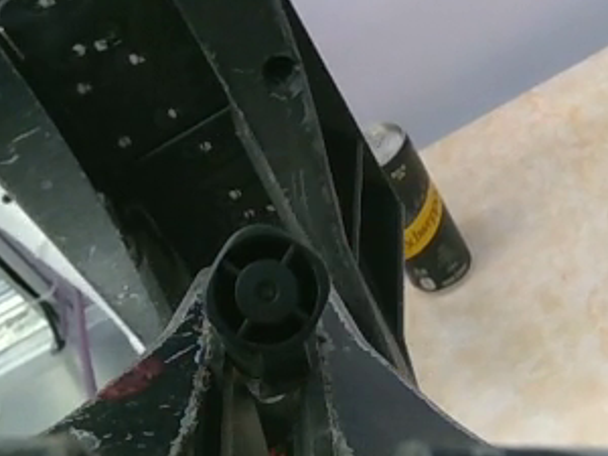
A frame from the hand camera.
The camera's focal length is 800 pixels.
<question>How much distance separates the camera from pixel (161, 25), in centimetres? Digits only.</question>
<answer>18.4</answer>
<question>Find the distance between pixel (369, 29) and the camera. Answer in centimetres. Digits only.</question>
<answer>79.4</answer>
<question>Could you estimate how far pixel (499, 313) is from the camera, in centimetres? Digits only.</question>
<answer>62.6</answer>
<question>How far into the scene is pixel (309, 100), counting from the camera, in centimetres? Digits only.</question>
<answer>17.3</answer>
<question>How far back from the lens is pixel (71, 396), in centimetres? Digits only.</question>
<answer>82.9</answer>
